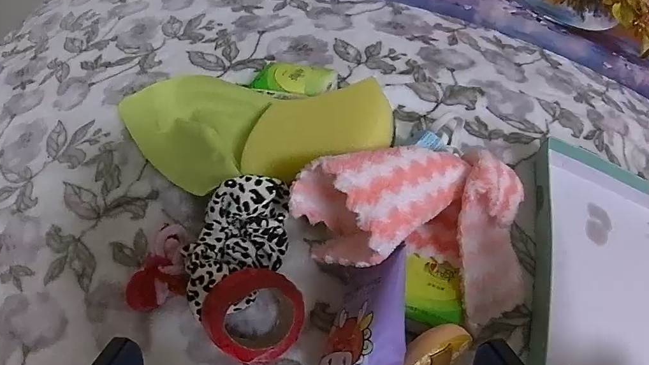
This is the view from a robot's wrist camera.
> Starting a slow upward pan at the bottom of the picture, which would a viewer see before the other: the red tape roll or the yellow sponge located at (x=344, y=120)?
The red tape roll
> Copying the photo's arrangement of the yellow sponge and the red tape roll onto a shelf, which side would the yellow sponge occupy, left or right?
Right
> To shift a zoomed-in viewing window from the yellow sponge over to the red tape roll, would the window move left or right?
Left
